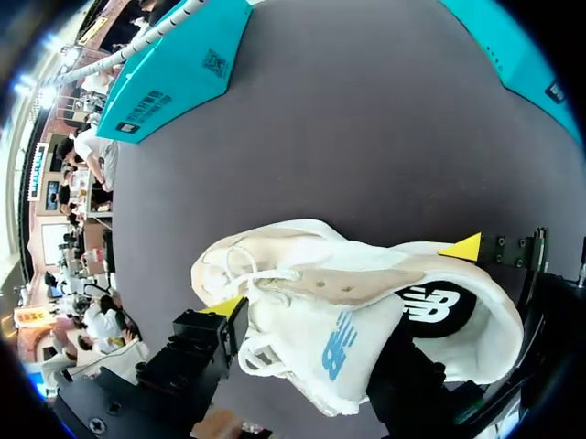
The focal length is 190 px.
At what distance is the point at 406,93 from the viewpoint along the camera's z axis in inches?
5.58

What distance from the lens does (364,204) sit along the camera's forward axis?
16.9cm

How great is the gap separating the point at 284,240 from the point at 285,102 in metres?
0.163

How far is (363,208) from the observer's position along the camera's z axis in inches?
6.66

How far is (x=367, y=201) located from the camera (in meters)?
0.168

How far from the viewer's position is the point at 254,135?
0.214 metres

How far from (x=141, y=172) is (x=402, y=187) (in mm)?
504

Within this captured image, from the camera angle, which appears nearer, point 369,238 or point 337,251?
point 337,251

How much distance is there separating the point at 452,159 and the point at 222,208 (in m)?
0.268

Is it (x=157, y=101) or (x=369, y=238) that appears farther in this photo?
(x=157, y=101)

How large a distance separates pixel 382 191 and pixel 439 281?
0.094 metres

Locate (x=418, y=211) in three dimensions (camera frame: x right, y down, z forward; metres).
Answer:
(0.116, -0.011, 0.148)

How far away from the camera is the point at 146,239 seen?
335 millimetres

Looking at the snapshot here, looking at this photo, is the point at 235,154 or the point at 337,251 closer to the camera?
the point at 337,251

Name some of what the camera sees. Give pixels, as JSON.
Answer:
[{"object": "raised tongue", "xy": [323, 346]}]

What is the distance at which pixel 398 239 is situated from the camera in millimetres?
157

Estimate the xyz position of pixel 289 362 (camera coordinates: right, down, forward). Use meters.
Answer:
(-0.001, 0.077, 0.087)

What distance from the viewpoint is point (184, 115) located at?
10.83 inches
